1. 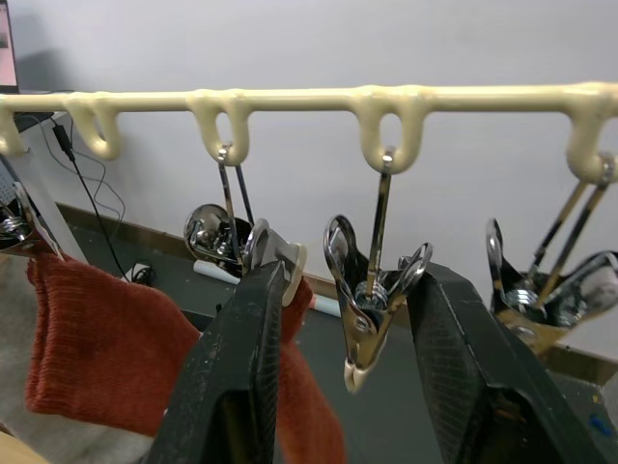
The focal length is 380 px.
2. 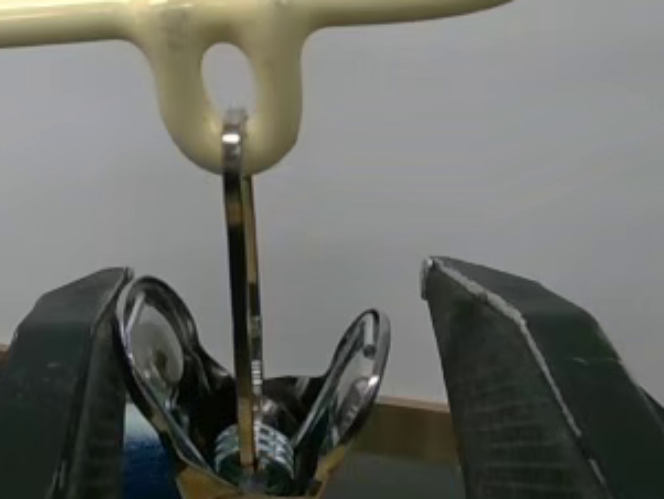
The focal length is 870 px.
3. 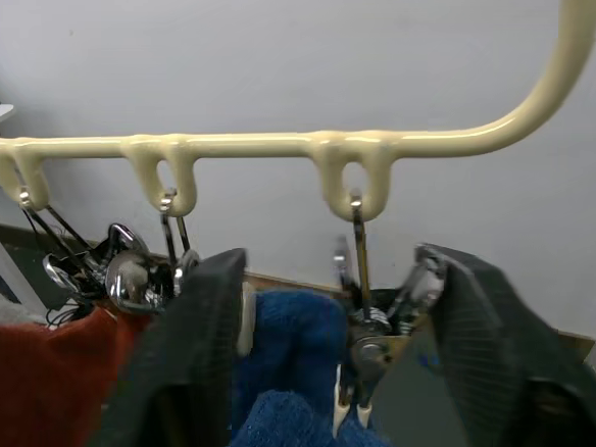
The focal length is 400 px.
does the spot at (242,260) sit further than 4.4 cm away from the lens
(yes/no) Yes
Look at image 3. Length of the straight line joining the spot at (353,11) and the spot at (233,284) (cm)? Just about 72.2 cm.
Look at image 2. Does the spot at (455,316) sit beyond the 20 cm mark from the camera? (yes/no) No
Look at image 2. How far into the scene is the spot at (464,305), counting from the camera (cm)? The camera is 9.7 cm from the spot at (464,305).
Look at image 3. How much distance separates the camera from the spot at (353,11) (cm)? It's about 68.6 cm away.
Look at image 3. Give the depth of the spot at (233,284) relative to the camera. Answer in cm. I'd estimate 8.4 cm.
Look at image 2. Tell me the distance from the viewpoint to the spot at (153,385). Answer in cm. I'd estimate 10.1 cm.
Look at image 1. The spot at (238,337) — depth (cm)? Somewhere near 6.7 cm.
